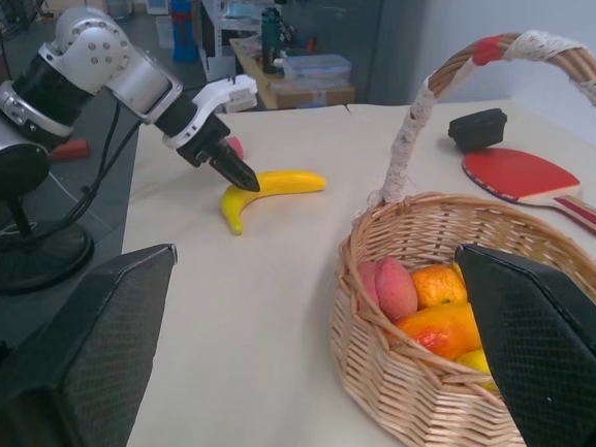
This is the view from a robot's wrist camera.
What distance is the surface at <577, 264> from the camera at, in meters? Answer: 0.322 m
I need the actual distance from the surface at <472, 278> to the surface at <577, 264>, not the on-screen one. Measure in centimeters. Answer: 29.1 cm
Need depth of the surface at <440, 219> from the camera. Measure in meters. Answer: 0.378 m
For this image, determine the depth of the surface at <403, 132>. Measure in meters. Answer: 0.309 m
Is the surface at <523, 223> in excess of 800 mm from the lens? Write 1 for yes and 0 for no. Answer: 0
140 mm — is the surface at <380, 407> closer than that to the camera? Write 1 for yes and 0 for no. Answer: 0
